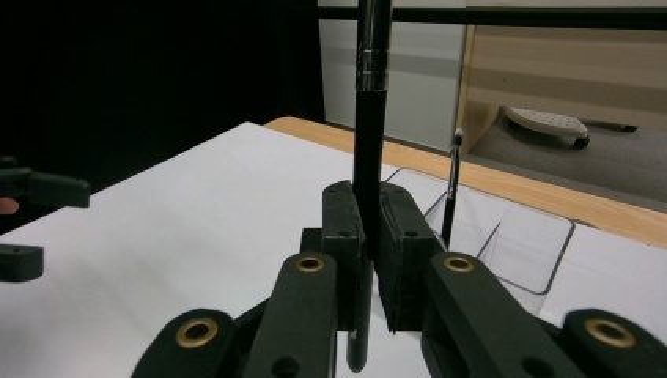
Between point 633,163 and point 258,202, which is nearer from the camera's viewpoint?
point 258,202

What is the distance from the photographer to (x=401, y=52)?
145.7cm

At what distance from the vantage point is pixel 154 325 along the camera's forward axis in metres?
0.298

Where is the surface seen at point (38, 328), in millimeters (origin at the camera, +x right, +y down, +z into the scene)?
(-263, 125, 304)

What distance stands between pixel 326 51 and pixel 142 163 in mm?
994

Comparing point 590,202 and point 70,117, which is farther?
point 70,117

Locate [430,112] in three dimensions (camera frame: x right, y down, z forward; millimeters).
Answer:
(433, -338, 1519)

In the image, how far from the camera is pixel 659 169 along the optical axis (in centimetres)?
142.3

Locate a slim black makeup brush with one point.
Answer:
(370, 118)

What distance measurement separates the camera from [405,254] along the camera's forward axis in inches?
2.88

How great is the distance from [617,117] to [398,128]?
821 millimetres

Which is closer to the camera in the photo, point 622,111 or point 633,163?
point 622,111

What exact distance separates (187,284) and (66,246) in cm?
18.1

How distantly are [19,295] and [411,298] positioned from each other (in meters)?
0.429

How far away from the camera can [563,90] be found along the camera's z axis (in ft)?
3.932

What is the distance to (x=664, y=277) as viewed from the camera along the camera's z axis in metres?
0.295

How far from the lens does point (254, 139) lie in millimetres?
598

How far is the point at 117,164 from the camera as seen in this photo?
1.088m
